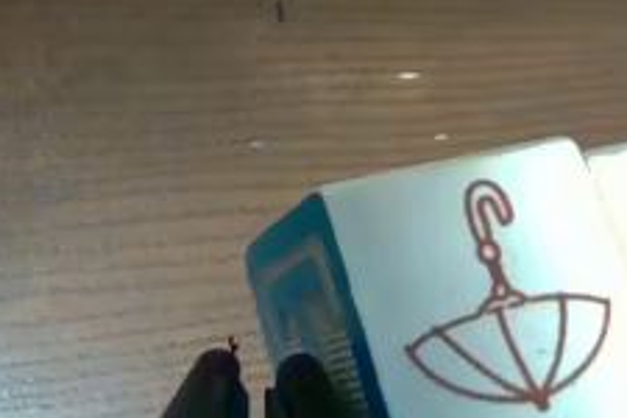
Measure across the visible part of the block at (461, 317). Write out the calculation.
Physical size ≈ 3.3 cm
Endpoints: (327, 365), (619, 262)
Size in the image = sqrt((619 - 327)^2 + (365 - 262)^2) = 310 px
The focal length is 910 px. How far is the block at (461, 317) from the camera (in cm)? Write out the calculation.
Distance from the camera = focal length * physical size / size in the image = 910 * 3.3 / 310 = 9.7 cm
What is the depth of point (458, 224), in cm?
9.3
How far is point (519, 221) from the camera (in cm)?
9.5
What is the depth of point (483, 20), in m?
0.239
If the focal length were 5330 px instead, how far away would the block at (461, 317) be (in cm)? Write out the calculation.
Distance from the camera = focal length * physical size / size in the image = 5330 * 3.3 / 310 = 56.7 cm
